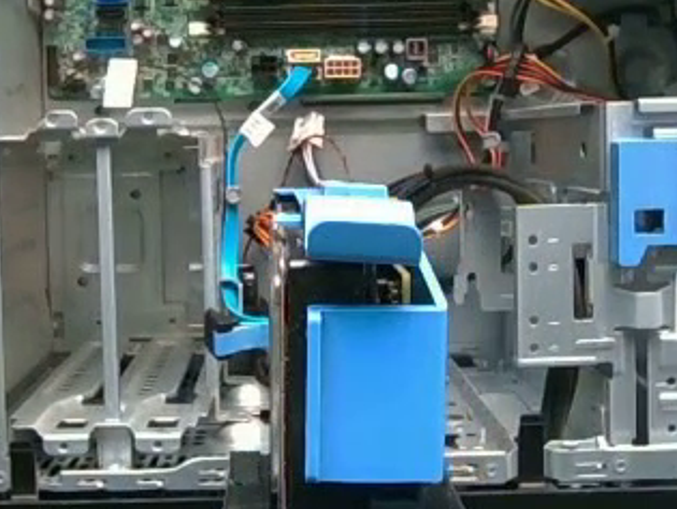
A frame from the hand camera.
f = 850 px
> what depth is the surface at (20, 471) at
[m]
0.311m
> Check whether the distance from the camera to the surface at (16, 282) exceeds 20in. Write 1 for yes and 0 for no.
0
